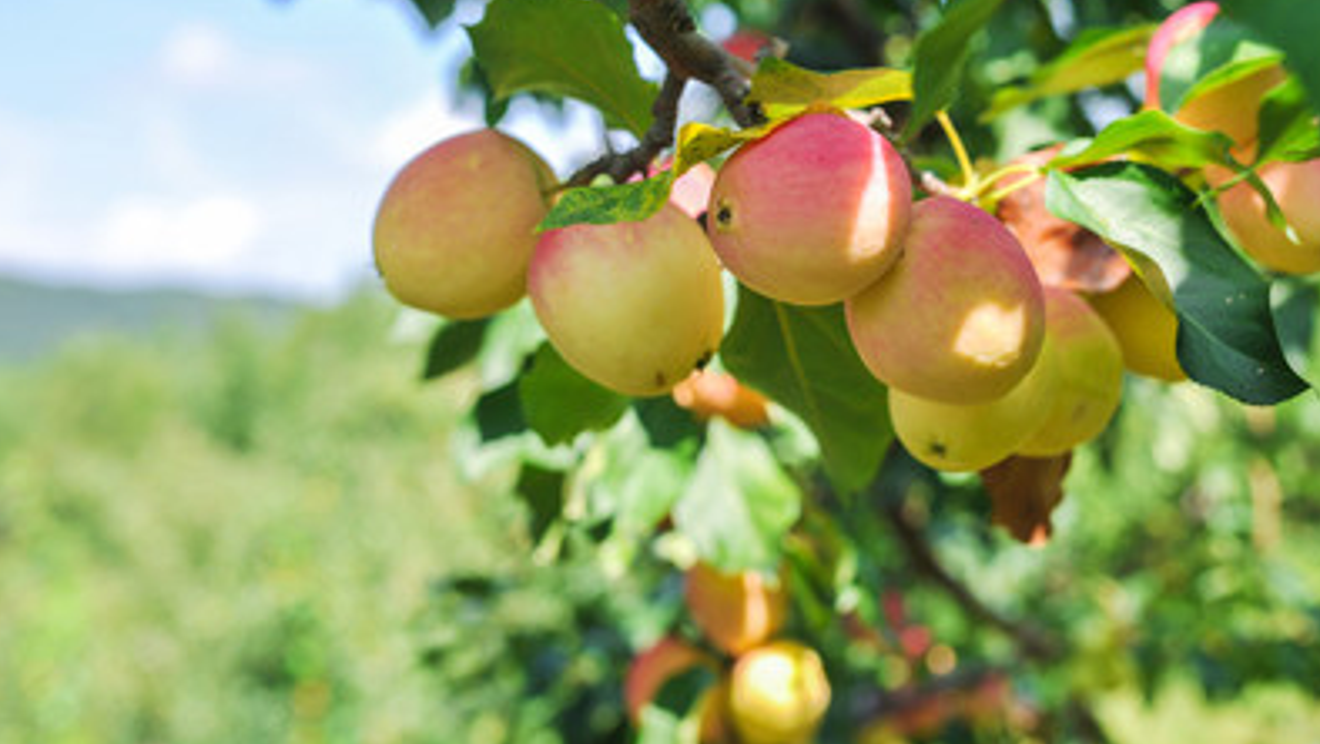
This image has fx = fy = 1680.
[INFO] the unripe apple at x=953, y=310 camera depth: 38.2 centimeters
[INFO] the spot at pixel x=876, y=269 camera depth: 38.9 centimeters
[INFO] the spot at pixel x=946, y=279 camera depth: 38.5 centimeters
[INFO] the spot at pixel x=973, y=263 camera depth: 38.8 centimeters
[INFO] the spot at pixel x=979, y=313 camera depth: 38.1 centimeters
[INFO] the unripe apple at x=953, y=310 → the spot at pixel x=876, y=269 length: 2.1 centimeters
